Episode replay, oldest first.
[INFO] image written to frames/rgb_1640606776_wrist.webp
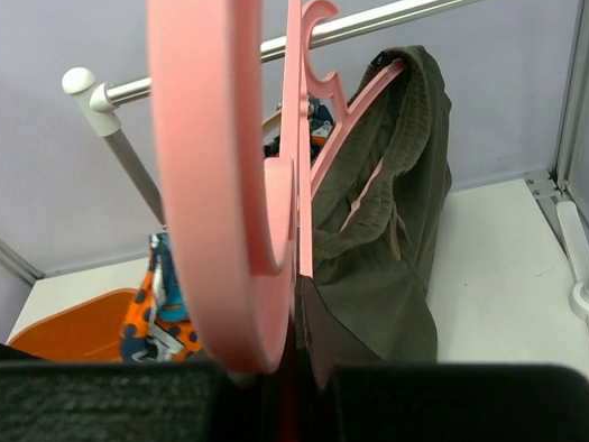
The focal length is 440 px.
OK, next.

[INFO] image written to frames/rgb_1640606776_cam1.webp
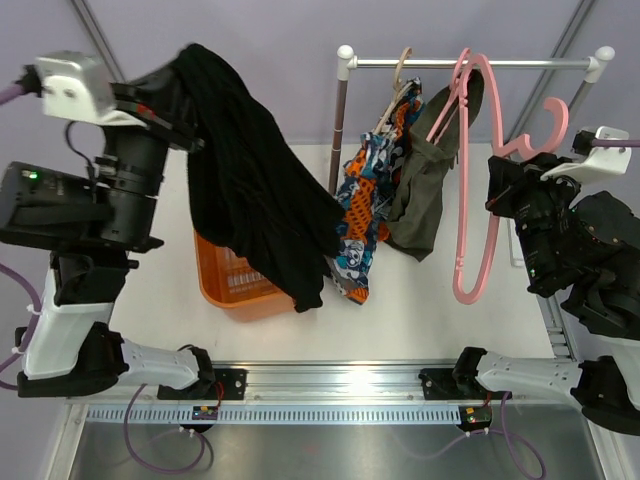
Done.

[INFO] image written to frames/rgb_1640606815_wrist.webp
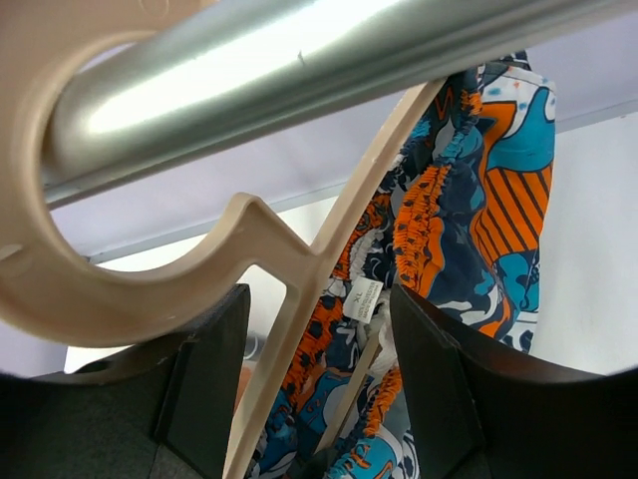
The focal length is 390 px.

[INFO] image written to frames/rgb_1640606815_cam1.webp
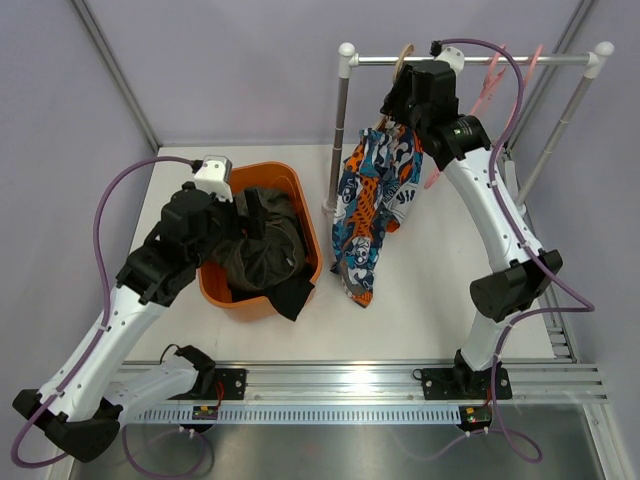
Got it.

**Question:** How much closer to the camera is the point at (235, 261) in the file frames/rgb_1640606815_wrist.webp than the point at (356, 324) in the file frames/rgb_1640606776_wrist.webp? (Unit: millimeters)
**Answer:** 365mm.

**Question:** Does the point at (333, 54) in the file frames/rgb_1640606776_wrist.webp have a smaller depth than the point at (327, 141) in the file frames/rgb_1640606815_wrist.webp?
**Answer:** Nope.

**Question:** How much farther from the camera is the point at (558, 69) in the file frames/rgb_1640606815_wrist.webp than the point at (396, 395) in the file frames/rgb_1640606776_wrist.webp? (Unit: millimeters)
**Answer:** 413mm.

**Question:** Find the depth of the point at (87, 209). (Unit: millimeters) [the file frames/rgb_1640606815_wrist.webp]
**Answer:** 652mm.

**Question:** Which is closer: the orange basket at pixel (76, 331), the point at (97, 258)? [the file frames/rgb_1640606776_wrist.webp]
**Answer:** The orange basket at pixel (76, 331).

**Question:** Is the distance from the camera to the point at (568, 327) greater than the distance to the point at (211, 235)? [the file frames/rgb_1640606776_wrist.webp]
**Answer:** Yep.

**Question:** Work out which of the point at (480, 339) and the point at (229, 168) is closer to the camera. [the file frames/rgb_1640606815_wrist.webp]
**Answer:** The point at (480, 339).

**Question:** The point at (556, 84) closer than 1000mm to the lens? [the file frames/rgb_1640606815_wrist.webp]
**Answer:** Yep.

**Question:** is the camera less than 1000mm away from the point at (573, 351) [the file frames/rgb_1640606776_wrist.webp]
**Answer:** Yep.

